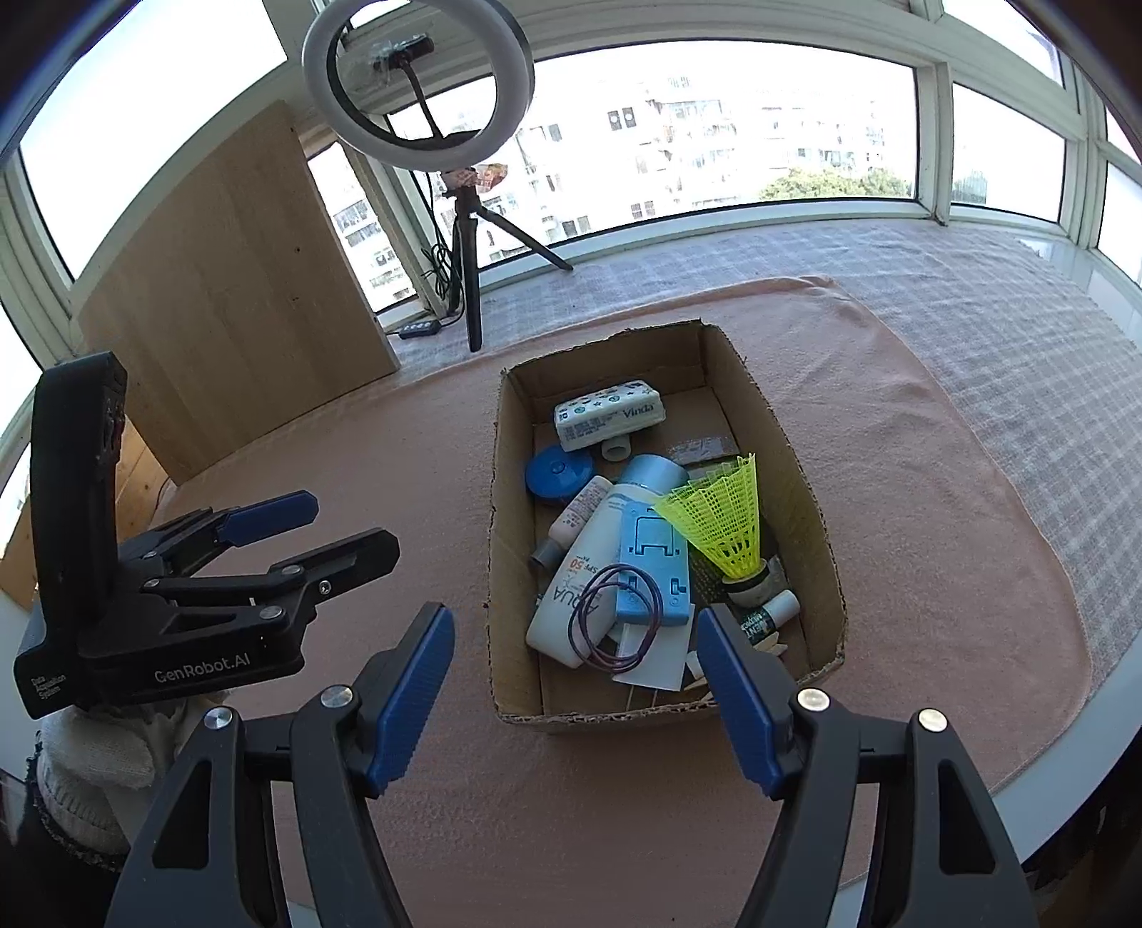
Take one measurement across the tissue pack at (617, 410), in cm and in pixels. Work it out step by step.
Real size ≈ 7.5 cm
Edges: (556, 431), (660, 396)
Size in pixels = √((660 - 556)² + (431 - 396)²) = 110 px
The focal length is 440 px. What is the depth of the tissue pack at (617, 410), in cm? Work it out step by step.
Distance = focal length · real size / size in pixels = 440 · 7.5 / 110 = 30.0 cm
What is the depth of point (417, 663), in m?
0.088
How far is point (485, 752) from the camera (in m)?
0.226
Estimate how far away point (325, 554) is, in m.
0.155
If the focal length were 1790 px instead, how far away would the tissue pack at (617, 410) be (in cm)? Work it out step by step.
Distance = focal length · real size / size in pixels = 1790 · 7.5 / 110 = 122.0 cm
